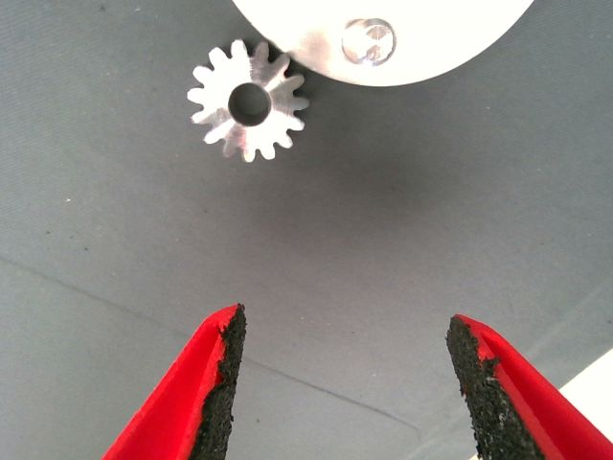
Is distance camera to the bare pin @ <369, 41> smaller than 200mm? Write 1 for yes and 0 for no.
1
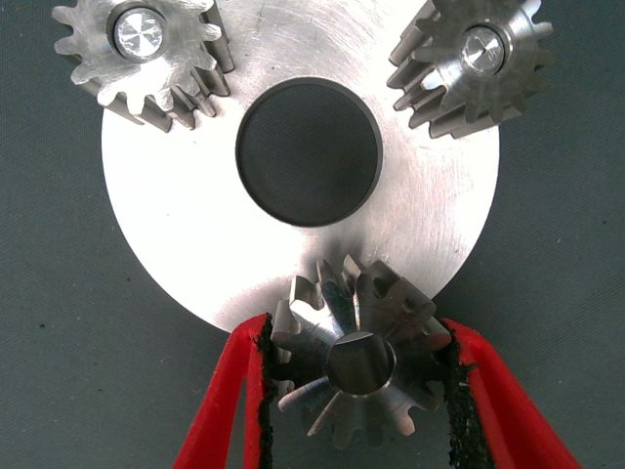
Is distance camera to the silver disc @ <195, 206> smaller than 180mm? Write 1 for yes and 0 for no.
1
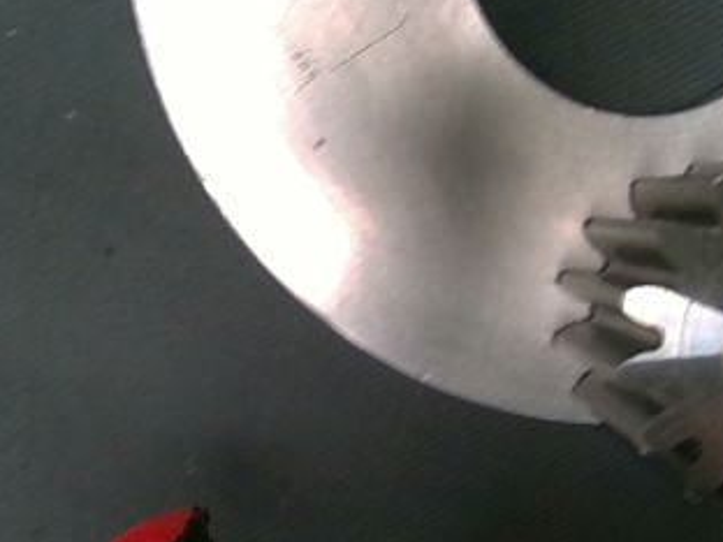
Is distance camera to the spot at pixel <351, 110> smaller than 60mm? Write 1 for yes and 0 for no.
0
